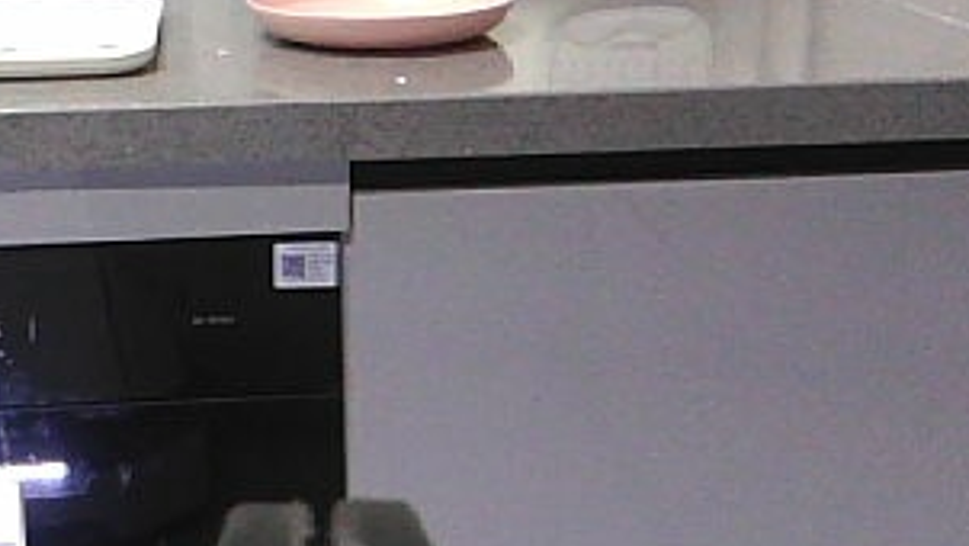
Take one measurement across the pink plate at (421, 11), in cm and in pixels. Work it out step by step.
Physical size: about 17.9 cm
Edges: (262, 18), (509, 8)
Apparent size = sqrt((509 - 262)^2 + (18 - 8)^2) = 247 px
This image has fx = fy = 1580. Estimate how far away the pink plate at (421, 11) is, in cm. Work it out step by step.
Distance from the camera = focal length * physical size / apparent size = 1580 * 17.9 / 247 = 114.5 cm
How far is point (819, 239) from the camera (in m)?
1.029
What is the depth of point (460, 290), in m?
1.019
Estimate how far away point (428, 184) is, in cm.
99.6
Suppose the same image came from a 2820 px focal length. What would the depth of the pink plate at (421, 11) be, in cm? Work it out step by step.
Distance from the camera = focal length * physical size / apparent size = 2820 * 17.9 / 247 = 204.4 cm
